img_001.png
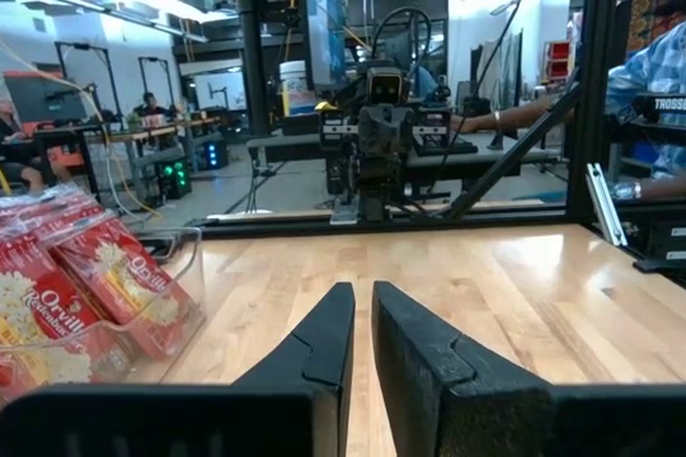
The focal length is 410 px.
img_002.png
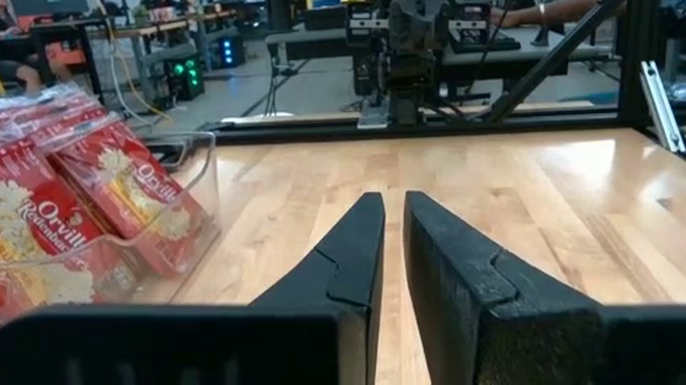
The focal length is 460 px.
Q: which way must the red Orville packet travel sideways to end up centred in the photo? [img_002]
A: right
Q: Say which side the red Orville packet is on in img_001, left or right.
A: left
